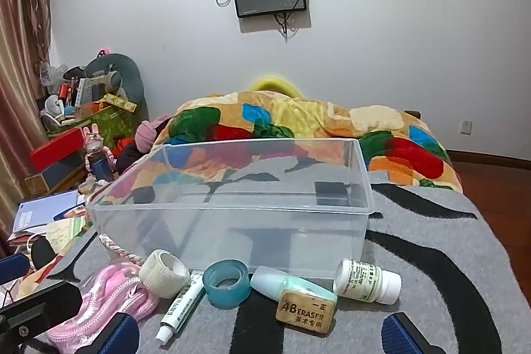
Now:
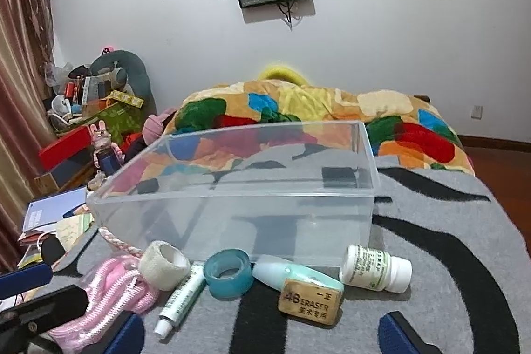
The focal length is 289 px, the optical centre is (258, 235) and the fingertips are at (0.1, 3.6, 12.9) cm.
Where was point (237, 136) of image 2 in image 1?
[230, 147]
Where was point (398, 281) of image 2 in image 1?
[388, 293]
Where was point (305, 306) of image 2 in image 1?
[302, 315]
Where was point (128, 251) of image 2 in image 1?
[128, 259]
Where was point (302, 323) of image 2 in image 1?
[298, 331]
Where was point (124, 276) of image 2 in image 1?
[124, 283]
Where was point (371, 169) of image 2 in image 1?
[364, 186]
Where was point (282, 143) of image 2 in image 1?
[274, 155]
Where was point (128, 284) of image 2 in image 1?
[129, 291]
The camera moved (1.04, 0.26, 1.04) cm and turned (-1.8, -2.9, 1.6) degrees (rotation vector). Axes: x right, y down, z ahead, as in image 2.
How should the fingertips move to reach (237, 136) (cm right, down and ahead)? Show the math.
Match in image 1: (230, 147)
Lens distortion: small
Without the rotation = (230, 147) rotated by (1.8, 2.9, -1.6) degrees = (242, 138)
Parallax in x = 242 - 237 = 5 px, too small to triangulate
Estimated depth: about 33.4 cm
Right of the camera: about -2.6 cm
Down from the camera: about -12.0 cm
From the fingertips = (right, down, depth) - fingertips = (-2.6, -12.0, 33.4) - (0.1, 3.6, 12.9) = (-2.7, -15.6, 20.5) cm
Would the fingertips close on that exact spot? no
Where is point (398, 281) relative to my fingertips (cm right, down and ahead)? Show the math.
Match in image 1: (388, 293)
Lens distortion: too large to triangulate
Estimated depth: about 18.2 cm
Right of the camera: about 9.8 cm
Down from the camera: about 3.2 cm
From the fingertips = (right, down, depth) - fingertips = (9.8, 3.2, 18.2) - (0.1, 3.6, 12.9) = (9.7, -0.4, 5.3) cm
Would the fingertips close on that exact spot? no
